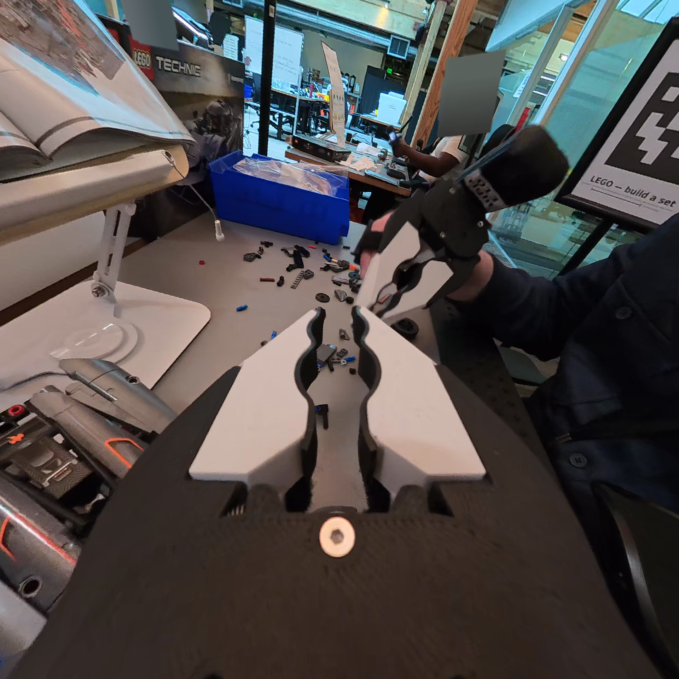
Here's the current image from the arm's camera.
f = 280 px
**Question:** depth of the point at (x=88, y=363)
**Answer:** About 18.3 cm from the camera.

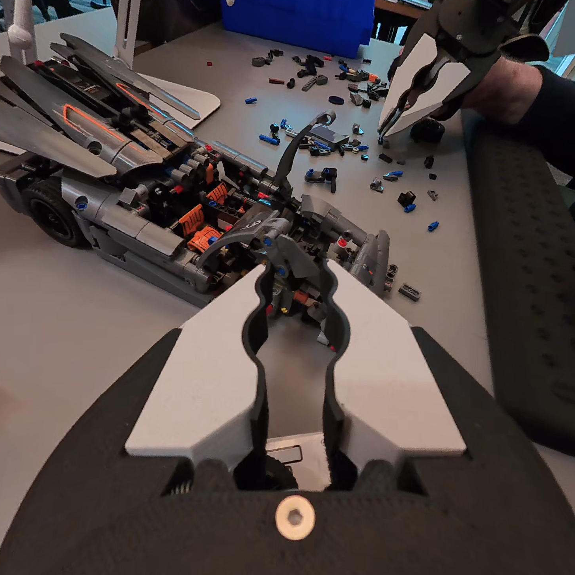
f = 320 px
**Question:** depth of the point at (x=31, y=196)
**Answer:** About 21.2 cm from the camera.

